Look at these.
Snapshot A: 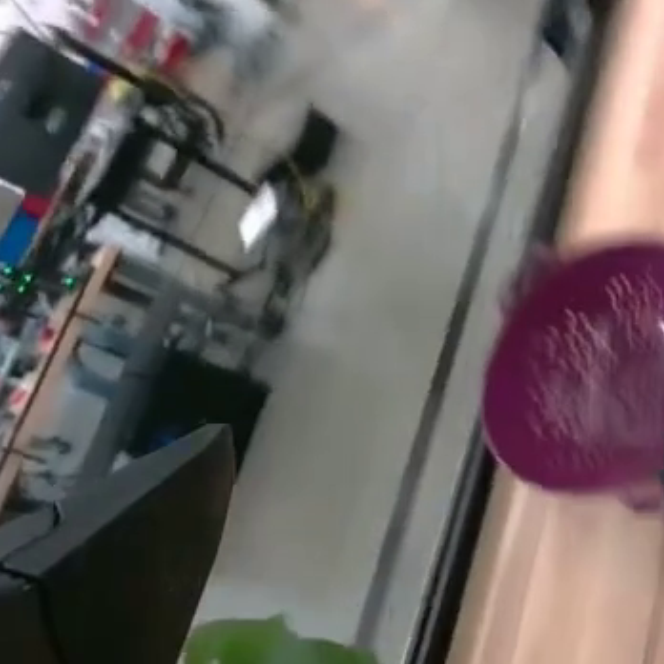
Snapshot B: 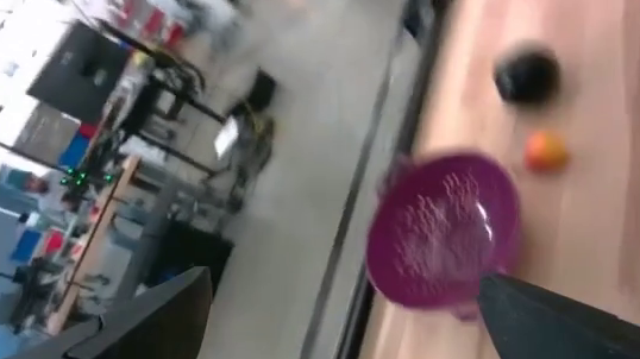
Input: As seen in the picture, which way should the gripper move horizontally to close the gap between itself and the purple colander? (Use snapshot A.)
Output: right
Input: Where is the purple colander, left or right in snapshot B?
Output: right
